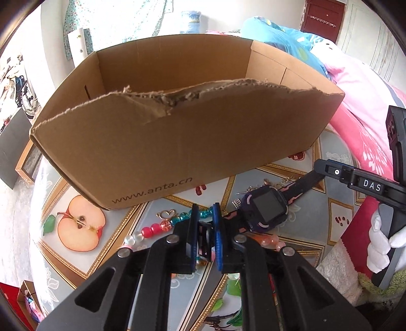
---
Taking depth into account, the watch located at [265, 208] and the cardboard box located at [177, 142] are 98 mm apart.
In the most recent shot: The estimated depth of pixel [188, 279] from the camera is 108 mm.
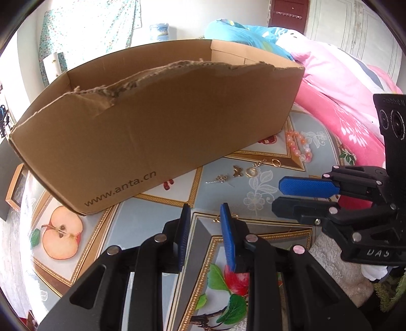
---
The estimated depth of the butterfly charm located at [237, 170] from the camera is 169 mm.
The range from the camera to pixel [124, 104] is 75 mm.
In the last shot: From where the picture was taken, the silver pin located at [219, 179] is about 160 mm away.
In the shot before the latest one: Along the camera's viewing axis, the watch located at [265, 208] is 133 mm out.
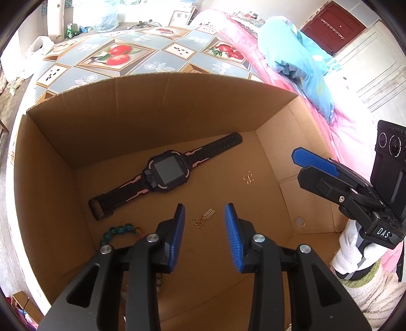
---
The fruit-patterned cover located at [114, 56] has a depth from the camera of 209 mm.
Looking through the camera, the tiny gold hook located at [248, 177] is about 229 mm away.
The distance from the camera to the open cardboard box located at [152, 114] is 126 mm.
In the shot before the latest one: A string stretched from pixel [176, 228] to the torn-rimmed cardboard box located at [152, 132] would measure 66 mm.
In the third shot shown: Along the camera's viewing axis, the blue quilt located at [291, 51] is 264 mm out.
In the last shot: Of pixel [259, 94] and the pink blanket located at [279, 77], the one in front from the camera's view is pixel [259, 94].
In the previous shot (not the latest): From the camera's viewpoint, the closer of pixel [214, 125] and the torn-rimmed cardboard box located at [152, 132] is the torn-rimmed cardboard box located at [152, 132].
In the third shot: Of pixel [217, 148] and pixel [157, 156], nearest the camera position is pixel [157, 156].
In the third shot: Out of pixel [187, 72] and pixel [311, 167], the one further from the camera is pixel [187, 72].
